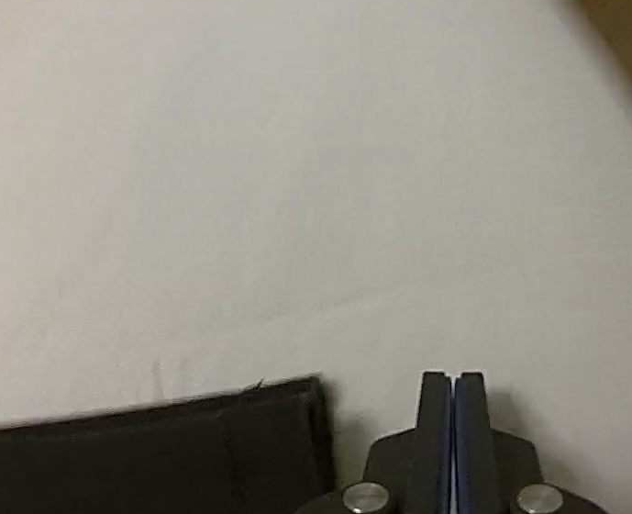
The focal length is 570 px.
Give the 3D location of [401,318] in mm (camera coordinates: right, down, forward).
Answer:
(28, 20, 182)

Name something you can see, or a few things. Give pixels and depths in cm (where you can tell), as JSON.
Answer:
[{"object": "white sheet", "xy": [232, 120], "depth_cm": 27.6}, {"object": "jeans", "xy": [21, 487]}]

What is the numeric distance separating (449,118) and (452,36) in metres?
0.062

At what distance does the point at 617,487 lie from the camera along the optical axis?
0.419 ft

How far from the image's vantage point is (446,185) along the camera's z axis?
0.207 m

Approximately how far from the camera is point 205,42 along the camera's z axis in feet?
1.104

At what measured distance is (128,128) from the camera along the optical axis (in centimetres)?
31.1

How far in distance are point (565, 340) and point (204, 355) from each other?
125mm

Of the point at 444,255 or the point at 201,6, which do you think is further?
the point at 201,6

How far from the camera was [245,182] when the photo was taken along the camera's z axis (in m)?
0.246

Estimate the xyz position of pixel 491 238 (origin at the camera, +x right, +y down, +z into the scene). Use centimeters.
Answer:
(6.0, -0.6, 18.8)

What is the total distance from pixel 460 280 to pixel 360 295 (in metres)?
0.034

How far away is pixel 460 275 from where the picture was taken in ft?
0.601

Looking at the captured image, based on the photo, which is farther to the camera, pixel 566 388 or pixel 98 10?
pixel 98 10

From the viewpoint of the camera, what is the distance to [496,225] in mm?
190

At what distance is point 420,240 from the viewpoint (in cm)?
19.7

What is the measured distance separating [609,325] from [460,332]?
4.7 cm

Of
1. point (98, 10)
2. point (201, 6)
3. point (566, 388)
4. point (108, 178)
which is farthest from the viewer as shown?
point (98, 10)
